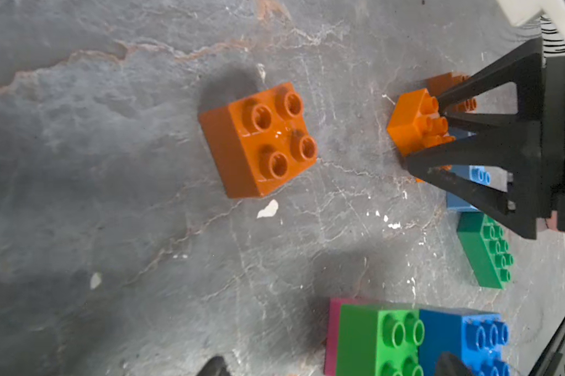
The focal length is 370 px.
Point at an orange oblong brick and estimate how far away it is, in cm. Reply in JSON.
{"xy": [263, 146], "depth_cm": 12.9}
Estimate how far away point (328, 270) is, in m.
0.176
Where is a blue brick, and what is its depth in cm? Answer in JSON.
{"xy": [465, 333], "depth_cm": 15.0}
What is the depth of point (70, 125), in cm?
10.2
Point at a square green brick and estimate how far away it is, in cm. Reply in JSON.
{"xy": [380, 333], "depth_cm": 13.8}
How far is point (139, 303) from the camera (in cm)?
11.1
